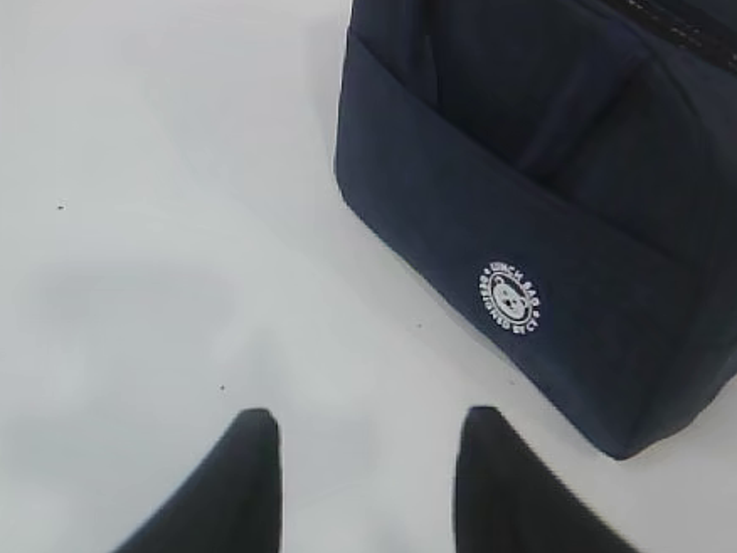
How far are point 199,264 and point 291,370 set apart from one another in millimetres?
86

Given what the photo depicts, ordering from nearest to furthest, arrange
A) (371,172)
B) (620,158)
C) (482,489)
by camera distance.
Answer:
(482,489) < (620,158) < (371,172)

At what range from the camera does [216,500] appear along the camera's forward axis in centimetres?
9.2

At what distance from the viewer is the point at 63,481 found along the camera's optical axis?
1.190ft

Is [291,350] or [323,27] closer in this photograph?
[291,350]

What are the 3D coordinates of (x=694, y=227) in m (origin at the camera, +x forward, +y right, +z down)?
(0.286, 0.111, -0.017)

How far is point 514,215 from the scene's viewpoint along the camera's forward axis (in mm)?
349

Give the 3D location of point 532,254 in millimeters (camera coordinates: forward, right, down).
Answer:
(349, 69, -9)

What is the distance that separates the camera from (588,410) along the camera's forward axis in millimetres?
366

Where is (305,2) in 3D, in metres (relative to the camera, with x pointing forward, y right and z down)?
(0.593, -0.046, -0.198)

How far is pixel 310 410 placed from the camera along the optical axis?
1.260 feet

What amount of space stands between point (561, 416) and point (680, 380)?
0.073m

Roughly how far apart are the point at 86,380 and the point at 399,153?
0.185 meters

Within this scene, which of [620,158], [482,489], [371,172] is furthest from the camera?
[371,172]

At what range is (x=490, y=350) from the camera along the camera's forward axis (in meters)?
0.408

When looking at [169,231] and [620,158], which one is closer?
[620,158]

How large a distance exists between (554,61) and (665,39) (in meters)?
0.038

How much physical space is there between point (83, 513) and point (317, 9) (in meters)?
0.383

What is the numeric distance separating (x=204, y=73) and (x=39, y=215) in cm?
15.0

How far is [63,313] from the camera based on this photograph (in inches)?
16.52

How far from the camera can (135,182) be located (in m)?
0.479

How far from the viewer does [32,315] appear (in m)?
0.420
